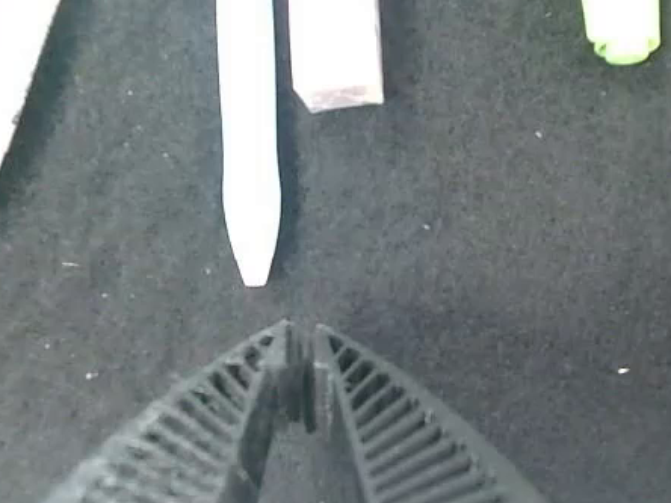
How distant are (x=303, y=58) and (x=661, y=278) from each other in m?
0.086

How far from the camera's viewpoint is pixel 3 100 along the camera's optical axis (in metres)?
0.149

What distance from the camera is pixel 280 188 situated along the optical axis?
0.476ft

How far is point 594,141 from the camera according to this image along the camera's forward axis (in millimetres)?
142

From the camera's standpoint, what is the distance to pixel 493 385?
0.457ft

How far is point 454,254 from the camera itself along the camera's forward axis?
0.142 meters

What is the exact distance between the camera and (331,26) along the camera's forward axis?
0.142 meters

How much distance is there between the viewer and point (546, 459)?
0.137m

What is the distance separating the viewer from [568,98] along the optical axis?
0.143 metres

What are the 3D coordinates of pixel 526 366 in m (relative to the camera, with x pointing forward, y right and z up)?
(0.139, 0.039, -0.023)

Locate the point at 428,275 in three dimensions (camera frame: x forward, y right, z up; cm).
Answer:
(14.2, 1.9, -0.5)

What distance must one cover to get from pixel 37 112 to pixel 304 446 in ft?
0.302

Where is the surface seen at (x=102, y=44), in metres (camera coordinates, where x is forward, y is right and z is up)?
(0.151, -0.051, 0.045)

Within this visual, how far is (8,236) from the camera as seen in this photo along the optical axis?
149 millimetres

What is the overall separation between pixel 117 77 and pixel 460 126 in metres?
0.075

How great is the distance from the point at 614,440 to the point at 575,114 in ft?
0.220

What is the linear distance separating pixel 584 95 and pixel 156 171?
92mm

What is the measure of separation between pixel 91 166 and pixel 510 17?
3.75 inches
